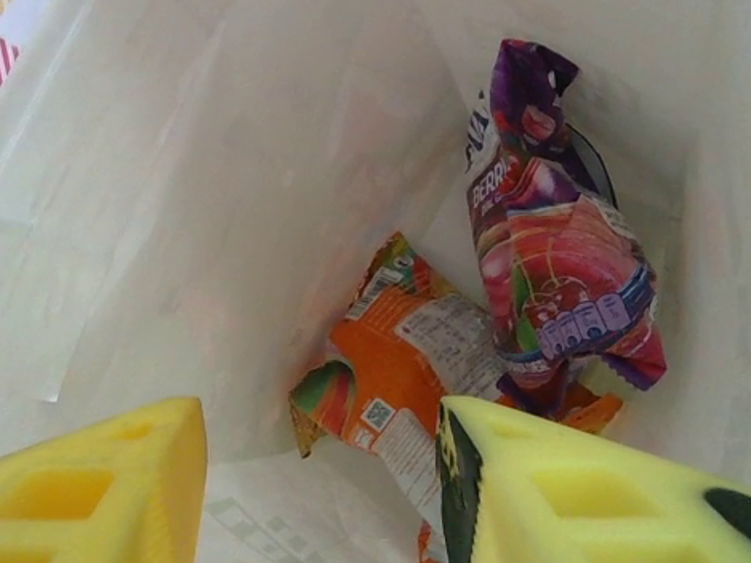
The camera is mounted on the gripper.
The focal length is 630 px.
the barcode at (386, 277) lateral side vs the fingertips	Right
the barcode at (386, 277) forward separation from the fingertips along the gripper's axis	21.4 cm
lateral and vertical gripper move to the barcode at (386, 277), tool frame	Right by 3.9 cm, down by 11.6 cm
